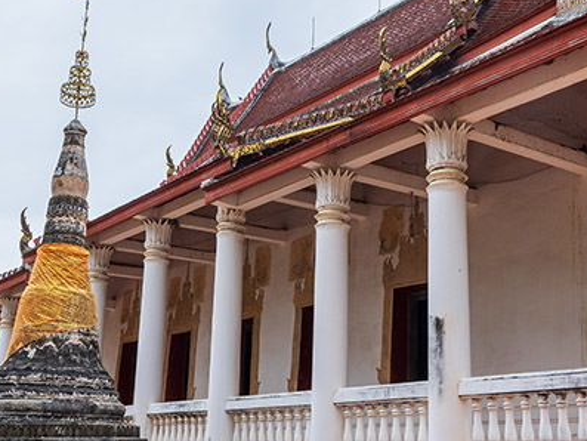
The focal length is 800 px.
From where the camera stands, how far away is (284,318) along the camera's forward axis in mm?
11051

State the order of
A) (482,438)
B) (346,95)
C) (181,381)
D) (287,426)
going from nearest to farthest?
1. (482,438)
2. (287,426)
3. (346,95)
4. (181,381)

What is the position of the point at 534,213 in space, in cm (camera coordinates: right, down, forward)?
(245, -7, 793)

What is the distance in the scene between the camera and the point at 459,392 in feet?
18.7

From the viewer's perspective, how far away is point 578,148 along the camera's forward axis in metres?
7.44

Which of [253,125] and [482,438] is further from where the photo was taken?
[253,125]

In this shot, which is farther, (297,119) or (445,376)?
(297,119)

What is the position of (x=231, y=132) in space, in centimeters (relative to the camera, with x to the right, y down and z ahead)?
(-64, -94, 882)

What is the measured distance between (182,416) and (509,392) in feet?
14.9

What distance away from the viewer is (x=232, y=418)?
821 centimetres

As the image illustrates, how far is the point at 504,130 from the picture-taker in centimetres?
654

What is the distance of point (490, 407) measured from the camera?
5.55 meters

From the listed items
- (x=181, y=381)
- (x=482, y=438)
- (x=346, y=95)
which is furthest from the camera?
(x=181, y=381)

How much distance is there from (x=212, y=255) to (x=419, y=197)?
376 cm

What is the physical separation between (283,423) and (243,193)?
8.25 ft

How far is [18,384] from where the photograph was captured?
19.2 feet

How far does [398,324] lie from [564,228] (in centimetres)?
252

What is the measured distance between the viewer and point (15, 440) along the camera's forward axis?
5495 millimetres

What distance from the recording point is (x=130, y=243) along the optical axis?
11.5 metres

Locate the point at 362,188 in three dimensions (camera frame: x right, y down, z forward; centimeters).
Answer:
(86, -38, 971)

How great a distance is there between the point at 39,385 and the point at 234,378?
292cm

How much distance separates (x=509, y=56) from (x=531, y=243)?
2.88 m

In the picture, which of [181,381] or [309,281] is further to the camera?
[181,381]
